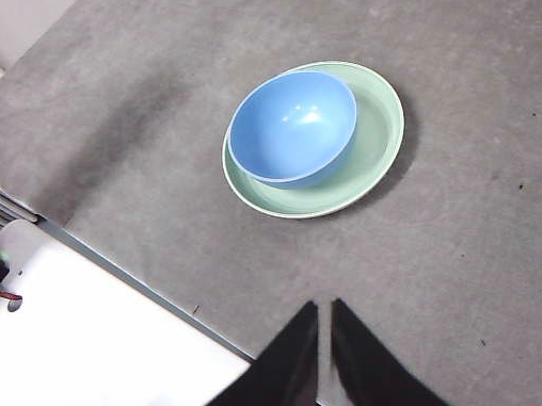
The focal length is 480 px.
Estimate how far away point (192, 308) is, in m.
0.472
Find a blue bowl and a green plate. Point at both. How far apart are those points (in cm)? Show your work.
Blue bowl: at (290, 130), depth ≈ 52.8 cm
Green plate: at (379, 106), depth ≈ 51.4 cm
Offset in the image plane ≈ 9.9 cm
Depth offset = 52.8 − 51.4 = 1.4 cm
Straight-line distance = √(offset in the image plane² + depth offset²) = √(9.9² + 1.4²) = 10.0 cm
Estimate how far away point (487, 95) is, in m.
0.496
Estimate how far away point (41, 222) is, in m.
0.588
